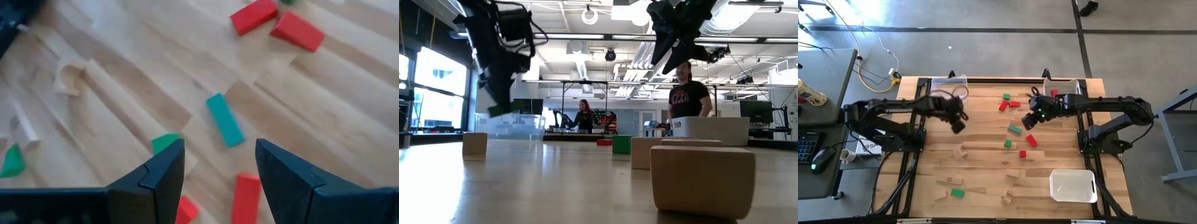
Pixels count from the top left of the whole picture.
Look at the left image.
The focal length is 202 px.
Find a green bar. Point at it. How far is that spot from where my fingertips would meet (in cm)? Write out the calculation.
Where the fingertips would meet: at (223, 147), depth ~ 10.9 cm
Green bar: at (225, 119), depth ~ 27.5 cm
Forward = object depth - fingertip depth = 27.5 - 10.9 = 16.6 cm
Right of the fingertips ~ 2.0 cm
Down from the fingertips ~ -0.9 cm
Total distance = sqrt(forward**2 + right**2 + down**2) = sqrt(16.6**2 + 2.0**2 + (-0.9)**2) = 16.7 cm
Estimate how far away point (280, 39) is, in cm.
27.9
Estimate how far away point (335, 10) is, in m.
0.26
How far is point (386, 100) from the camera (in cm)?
23.5
